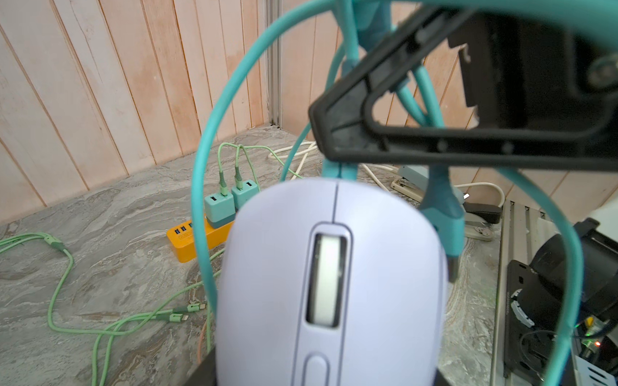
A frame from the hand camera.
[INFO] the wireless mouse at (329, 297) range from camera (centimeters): 5.7
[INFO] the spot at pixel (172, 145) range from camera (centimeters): 63.0
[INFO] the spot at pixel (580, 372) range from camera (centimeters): 28.0
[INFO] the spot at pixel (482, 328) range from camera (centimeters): 31.8
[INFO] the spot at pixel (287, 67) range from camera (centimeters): 76.0
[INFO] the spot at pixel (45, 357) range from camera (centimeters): 26.6
